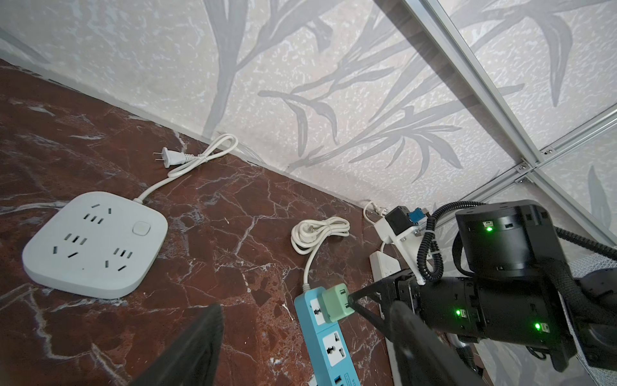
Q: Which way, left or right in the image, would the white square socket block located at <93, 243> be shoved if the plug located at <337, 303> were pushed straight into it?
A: left
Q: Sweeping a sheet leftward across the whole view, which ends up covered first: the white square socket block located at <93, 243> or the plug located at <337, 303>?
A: the plug
